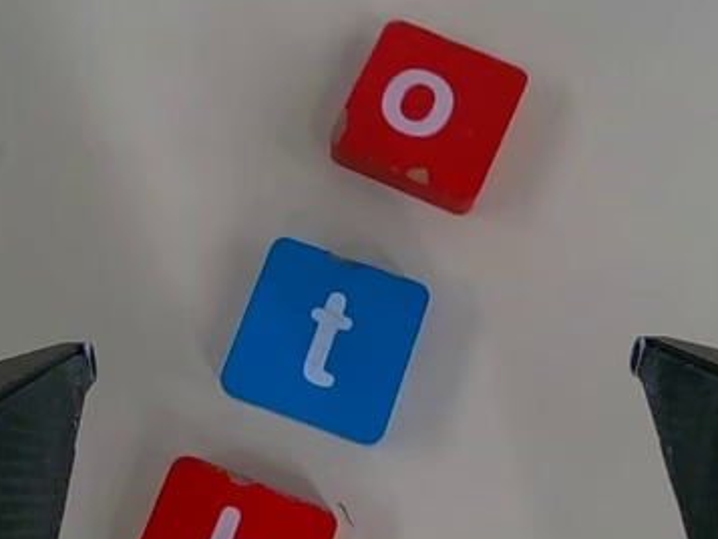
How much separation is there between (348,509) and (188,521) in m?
0.03

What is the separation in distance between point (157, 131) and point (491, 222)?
0.232 ft

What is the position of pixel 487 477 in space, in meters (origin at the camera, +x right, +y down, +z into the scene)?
(0.024, 0.038, 0.146)

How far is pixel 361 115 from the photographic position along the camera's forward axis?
15.9 cm

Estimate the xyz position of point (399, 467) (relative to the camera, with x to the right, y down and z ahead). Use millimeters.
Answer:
(7, 37, 146)

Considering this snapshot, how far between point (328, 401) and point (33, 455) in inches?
2.69

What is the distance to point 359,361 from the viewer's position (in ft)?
0.48

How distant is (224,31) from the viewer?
17.0 cm

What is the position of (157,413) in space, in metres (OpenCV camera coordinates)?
(-0.037, 0.027, 0.146)

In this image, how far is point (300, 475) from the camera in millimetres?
145

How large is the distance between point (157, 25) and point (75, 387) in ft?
0.33

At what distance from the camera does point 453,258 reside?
6.25 inches

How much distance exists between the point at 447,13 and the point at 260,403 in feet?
0.30

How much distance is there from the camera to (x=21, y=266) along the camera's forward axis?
15.7 cm

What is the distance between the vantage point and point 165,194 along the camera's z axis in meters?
0.16

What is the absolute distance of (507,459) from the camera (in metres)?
0.15

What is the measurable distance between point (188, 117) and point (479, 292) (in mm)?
70

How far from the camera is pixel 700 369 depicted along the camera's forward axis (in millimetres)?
91
